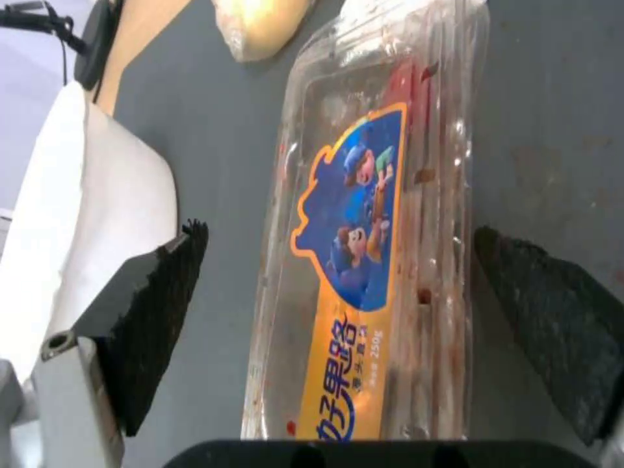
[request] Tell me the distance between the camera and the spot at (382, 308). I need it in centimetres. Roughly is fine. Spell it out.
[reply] Eleven centimetres.
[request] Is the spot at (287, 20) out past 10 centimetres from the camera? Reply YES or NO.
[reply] YES.
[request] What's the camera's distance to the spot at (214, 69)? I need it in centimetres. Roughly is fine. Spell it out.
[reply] Thirty-one centimetres.
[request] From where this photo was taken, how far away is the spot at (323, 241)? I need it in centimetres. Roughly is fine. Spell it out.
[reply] Fourteen centimetres.
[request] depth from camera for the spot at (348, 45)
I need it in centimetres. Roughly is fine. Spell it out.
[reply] Sixteen centimetres.
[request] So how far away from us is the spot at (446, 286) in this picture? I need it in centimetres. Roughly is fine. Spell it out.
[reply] Eleven centimetres.
